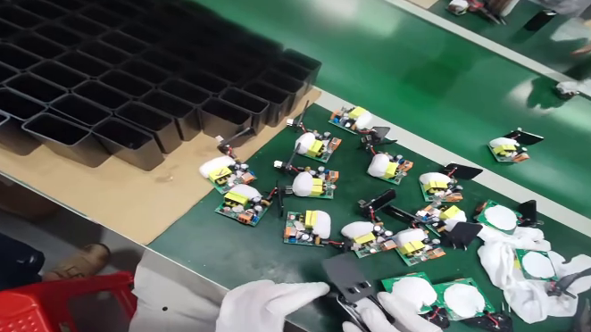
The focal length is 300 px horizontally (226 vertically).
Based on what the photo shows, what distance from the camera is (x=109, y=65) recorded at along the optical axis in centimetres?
36.6

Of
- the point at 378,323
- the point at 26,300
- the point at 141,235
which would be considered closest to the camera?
the point at 378,323

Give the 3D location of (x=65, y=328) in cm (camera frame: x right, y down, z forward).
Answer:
(-41.8, 38.9, 47.9)

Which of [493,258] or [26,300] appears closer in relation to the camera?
[493,258]

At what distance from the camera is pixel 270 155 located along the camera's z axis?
1.295ft

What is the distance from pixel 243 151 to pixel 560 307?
1.542 ft

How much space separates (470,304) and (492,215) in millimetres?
161

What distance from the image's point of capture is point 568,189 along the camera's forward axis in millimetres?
666

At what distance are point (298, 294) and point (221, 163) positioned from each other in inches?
8.18

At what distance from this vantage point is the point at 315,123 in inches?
17.72

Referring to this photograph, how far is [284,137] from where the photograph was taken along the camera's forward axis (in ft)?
1.380

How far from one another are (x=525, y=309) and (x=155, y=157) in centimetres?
49.7

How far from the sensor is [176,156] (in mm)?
367

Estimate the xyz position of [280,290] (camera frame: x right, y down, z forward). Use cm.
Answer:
(-1.3, 14.8, 24.6)

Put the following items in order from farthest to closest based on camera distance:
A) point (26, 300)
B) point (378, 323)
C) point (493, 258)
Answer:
point (26, 300) > point (493, 258) > point (378, 323)

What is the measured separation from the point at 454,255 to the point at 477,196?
5.34 inches

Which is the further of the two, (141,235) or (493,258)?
(493,258)

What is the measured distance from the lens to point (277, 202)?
0.348m

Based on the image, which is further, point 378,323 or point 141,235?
point 141,235

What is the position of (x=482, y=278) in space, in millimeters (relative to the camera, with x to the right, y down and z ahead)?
(231, 182, 340)

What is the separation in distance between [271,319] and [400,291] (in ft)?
0.492

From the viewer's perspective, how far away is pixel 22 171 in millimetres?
328

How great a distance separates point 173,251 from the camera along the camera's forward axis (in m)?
0.295
